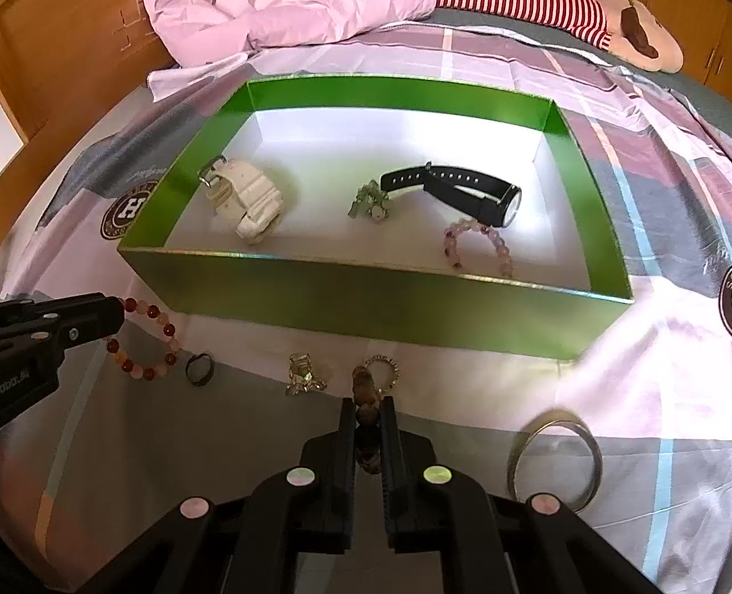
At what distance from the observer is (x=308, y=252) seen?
24.5 cm

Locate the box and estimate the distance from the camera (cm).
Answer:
[374, 302], 17.1 cm

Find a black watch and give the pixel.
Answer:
(460,189)

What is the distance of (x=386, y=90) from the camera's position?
0.861ft

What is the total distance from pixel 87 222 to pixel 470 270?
39.3 centimetres

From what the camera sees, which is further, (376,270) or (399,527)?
(376,270)

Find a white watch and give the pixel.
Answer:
[249,205]

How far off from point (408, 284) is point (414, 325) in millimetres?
39

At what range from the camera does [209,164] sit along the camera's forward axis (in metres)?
0.221

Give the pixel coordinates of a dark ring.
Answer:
[200,369]

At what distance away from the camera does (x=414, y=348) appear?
0.203m

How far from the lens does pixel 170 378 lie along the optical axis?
199 millimetres

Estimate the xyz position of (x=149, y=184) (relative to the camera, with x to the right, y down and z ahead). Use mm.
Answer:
(-233, -126, 312)

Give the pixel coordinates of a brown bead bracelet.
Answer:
(364,381)

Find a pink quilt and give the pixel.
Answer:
(289, 1)

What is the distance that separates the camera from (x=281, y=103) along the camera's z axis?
11.25 inches

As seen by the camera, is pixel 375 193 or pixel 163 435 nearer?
pixel 163 435

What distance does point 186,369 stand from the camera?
0.658 ft

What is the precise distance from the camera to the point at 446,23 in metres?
0.563

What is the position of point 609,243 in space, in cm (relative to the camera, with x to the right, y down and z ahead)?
(13.2, -3.1, 15.6)

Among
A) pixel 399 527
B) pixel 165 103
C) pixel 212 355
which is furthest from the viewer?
pixel 165 103

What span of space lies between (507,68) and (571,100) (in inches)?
4.53

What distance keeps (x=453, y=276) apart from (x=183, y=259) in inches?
5.17
